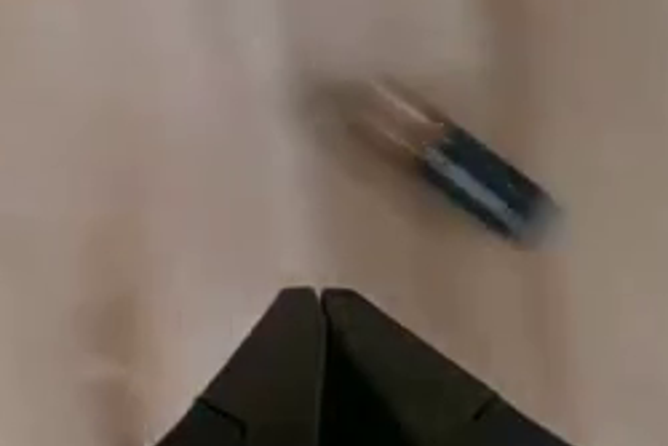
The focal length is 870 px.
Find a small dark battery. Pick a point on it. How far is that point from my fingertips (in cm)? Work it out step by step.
Where the fingertips would meet: pixel (329, 325), depth ~ 10.9 cm
Small dark battery: pixel (460, 177), depth ~ 19.6 cm
Forward = object depth - fingertip depth = 19.6 - 10.9 = 8.7 cm
Right of the fingertips ~ 3.8 cm
Down from the fingertips ~ -1.8 cm
Total distance = sqrt(forward**2 + right**2 + down**2) = sqrt(8.7**2 + 3.8**2 + (-1.8)**2) = 9.7 cm
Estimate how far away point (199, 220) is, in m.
0.20
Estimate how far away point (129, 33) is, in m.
0.20
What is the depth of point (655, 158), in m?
0.20
